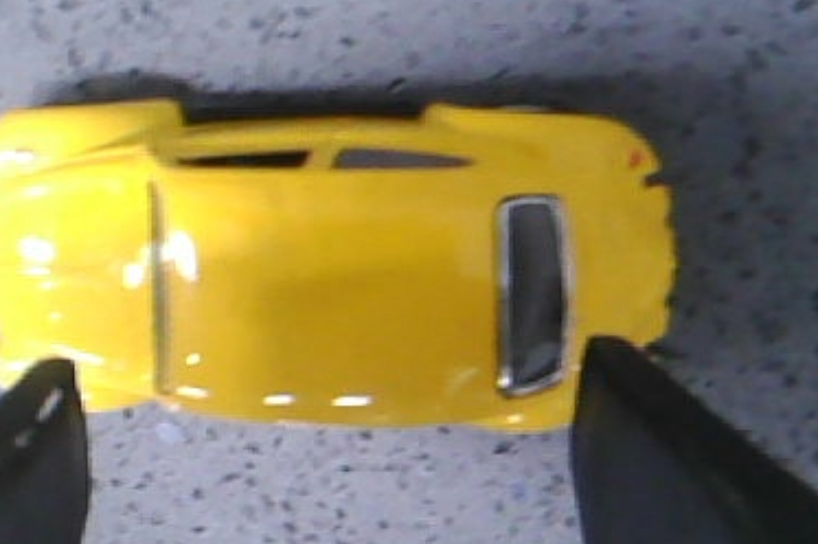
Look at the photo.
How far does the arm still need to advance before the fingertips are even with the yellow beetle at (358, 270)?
Roughly 0.024 m ahead of the tips.

